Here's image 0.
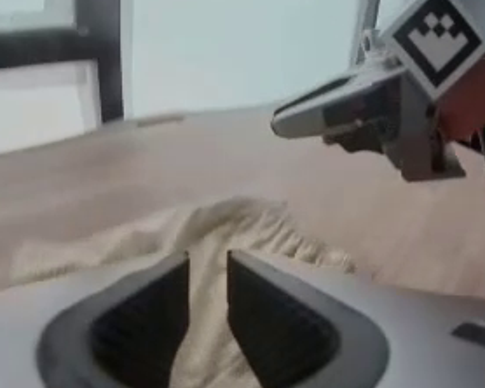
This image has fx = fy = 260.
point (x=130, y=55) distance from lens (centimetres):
76.3
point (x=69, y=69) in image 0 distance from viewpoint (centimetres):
63.8
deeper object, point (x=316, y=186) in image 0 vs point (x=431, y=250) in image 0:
point (x=316, y=186) in image 0
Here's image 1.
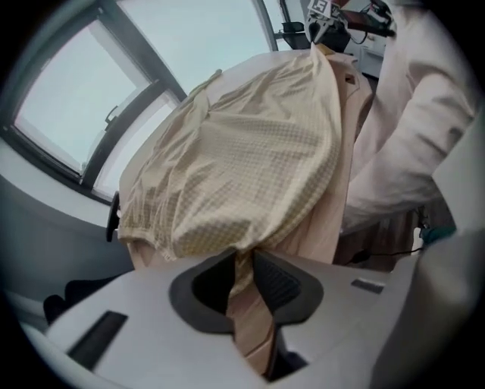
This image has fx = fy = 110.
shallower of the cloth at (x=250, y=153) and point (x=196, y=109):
cloth at (x=250, y=153)
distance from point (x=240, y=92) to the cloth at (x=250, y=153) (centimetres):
23.9
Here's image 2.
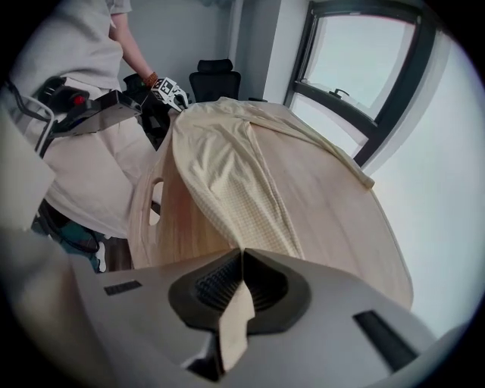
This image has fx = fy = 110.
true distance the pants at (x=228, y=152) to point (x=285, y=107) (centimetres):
71.1
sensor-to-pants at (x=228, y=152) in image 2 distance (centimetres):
31.0
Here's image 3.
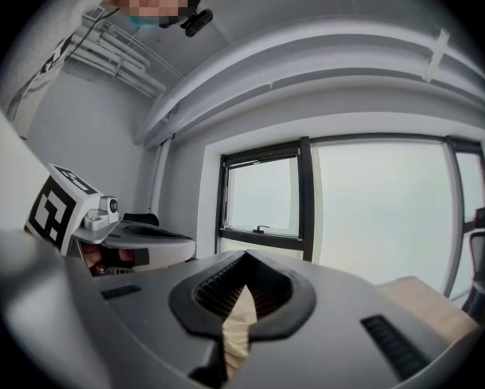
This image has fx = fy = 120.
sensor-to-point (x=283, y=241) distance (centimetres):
95.2
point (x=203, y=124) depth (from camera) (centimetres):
116.2
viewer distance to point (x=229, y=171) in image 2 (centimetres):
27.0
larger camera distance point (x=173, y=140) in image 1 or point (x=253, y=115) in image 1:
point (x=173, y=140) in image 1
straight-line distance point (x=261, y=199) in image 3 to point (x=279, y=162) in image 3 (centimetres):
39.9
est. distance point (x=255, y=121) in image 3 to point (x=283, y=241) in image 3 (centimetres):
102.5
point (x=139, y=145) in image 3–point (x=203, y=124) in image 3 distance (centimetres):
118.7
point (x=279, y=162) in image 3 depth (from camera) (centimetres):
110.6
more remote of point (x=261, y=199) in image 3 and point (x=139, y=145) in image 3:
point (x=139, y=145) in image 3
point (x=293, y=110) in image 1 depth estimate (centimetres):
16.2
